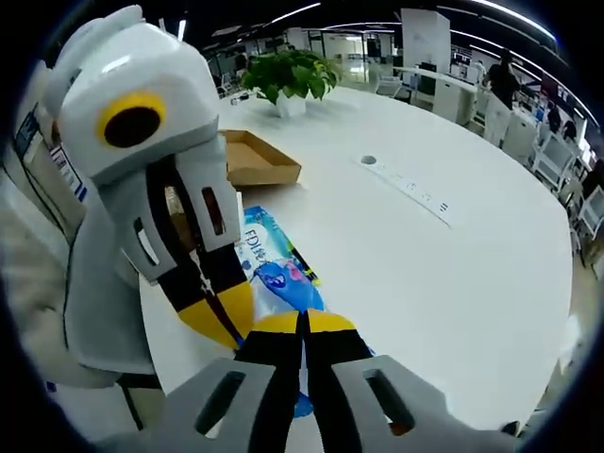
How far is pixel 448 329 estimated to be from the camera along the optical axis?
0.615 feet

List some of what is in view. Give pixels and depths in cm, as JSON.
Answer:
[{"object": "potted plant", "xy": [288, 77], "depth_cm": 55.3}, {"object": "white counter", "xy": [453, 274], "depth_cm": 23.7}, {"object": "blue soft packet", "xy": [276, 274], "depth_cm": 12.8}, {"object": "open shoe box", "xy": [253, 159], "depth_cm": 45.8}]

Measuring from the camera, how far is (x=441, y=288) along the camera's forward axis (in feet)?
0.751

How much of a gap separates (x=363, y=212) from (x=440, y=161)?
0.978ft

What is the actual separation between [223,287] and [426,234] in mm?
317

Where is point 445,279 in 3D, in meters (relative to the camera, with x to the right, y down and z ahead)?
(0.216, 0.086, 0.235)

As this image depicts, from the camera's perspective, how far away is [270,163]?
0.461 meters

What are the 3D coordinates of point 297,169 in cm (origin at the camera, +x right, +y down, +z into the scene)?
(-1.0, -10.5, 38.1)

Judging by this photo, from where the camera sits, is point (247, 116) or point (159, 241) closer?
point (159, 241)

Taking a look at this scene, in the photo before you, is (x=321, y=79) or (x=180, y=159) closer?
(x=180, y=159)

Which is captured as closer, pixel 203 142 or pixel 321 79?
pixel 203 142

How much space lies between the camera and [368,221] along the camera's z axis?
32.9 cm

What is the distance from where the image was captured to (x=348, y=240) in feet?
1.020

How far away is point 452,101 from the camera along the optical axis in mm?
1711

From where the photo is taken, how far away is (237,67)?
14.210 feet

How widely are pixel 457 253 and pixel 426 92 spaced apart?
476.7 centimetres

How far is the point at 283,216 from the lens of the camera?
0.365 meters

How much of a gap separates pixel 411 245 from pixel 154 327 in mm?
466
